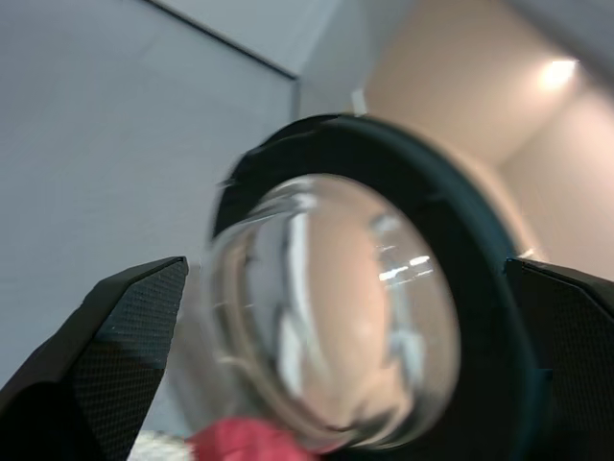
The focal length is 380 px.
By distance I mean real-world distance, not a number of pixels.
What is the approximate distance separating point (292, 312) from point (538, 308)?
0.30 metres

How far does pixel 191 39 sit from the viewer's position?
1541 millimetres

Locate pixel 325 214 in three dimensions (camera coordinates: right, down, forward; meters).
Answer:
(0.019, -0.017, 0.363)

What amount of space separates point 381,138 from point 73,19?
1.38 m

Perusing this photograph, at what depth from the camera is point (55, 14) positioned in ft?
3.90

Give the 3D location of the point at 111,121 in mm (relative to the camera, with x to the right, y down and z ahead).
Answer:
(-546, -310, 1040)

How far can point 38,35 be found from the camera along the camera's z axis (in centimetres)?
109.4

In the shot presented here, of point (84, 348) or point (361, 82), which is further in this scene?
point (361, 82)

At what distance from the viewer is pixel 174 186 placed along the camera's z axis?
1013 millimetres

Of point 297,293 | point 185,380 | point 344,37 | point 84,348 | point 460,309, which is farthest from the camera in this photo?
point 344,37

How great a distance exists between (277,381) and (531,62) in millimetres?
846

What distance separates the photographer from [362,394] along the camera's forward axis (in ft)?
1.16

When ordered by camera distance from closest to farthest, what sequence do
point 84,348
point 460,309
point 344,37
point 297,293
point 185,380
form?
point 84,348, point 460,309, point 297,293, point 185,380, point 344,37

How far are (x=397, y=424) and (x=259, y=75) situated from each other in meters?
1.60

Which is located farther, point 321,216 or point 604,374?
point 321,216

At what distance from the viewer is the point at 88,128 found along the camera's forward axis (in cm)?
98.2

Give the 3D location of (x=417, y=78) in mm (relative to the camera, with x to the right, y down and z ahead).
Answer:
(252, -348, 843)

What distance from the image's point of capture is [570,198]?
822mm

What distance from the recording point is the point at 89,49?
1.18 m

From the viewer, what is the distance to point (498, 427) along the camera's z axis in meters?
0.28

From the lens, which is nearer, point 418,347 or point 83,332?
point 83,332

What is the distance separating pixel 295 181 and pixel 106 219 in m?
0.65

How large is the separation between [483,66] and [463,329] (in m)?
0.74
